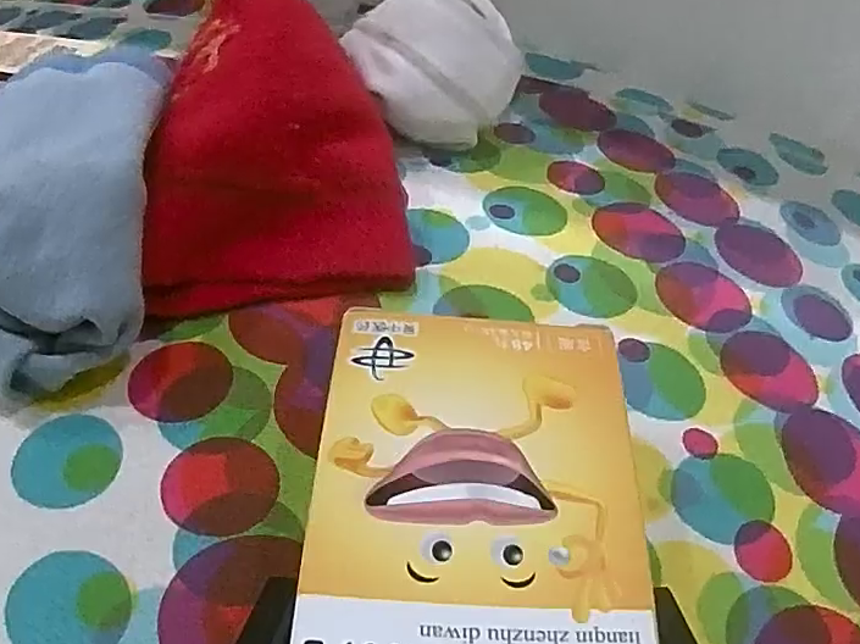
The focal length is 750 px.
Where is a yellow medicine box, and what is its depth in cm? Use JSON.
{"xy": [471, 561], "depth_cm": 10.0}
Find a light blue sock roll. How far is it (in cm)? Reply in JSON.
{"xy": [32, 232], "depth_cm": 12.3}
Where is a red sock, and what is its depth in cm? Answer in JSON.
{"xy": [270, 171], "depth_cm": 16.5}
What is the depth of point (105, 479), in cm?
13.6
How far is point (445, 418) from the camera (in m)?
0.12
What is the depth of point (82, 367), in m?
0.14
